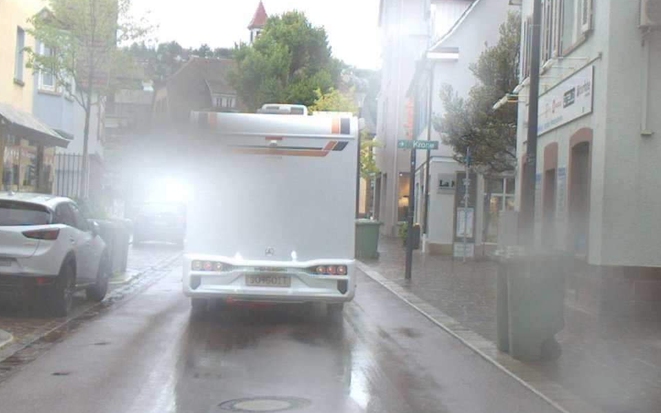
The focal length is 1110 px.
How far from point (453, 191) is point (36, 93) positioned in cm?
1371

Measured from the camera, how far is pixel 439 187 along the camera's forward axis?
36.9 m

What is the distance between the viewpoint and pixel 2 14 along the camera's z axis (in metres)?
29.2

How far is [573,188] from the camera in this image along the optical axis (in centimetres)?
1900

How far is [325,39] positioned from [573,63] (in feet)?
119

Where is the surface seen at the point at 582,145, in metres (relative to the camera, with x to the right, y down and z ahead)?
(4.23, -0.98, 18.78)

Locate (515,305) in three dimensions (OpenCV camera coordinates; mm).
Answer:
(1896, 961, 11466)

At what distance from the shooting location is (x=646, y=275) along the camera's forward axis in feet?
54.0

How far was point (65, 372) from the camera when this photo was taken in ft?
32.8

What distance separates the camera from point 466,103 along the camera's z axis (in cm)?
3253

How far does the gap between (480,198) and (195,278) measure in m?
23.8

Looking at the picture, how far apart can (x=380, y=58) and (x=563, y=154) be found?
44.2 metres

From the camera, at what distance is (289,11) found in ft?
190

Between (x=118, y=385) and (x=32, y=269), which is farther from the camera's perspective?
(x=32, y=269)

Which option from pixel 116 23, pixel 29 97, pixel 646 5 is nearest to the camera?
pixel 646 5

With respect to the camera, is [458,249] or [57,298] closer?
[57,298]

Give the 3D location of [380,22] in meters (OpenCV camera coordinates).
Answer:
(2.87, -9.97, 63.38)

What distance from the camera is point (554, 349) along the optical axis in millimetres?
11338

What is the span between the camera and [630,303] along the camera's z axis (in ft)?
54.1

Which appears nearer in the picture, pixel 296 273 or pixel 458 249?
pixel 296 273

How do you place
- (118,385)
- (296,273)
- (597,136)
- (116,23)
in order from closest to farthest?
(118,385) < (296,273) < (597,136) < (116,23)

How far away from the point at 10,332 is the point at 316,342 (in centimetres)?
382

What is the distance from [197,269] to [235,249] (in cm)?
54
